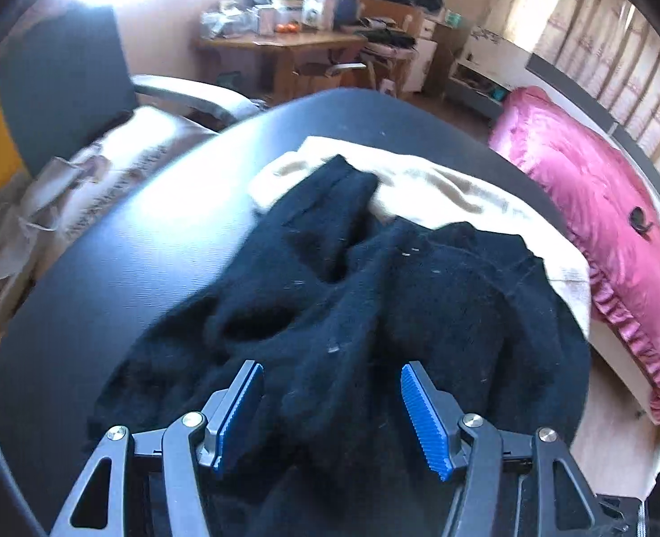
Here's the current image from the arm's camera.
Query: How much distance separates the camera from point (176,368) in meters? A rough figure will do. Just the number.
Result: 0.11
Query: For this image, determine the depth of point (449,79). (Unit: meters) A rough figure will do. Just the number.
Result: 1.98
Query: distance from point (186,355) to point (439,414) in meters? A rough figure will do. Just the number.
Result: 0.12
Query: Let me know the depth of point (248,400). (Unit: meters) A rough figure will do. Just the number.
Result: 0.09
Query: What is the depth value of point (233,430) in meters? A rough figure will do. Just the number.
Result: 0.07
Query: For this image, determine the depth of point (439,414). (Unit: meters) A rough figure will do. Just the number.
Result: 0.07
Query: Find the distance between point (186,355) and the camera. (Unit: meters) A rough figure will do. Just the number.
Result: 0.12
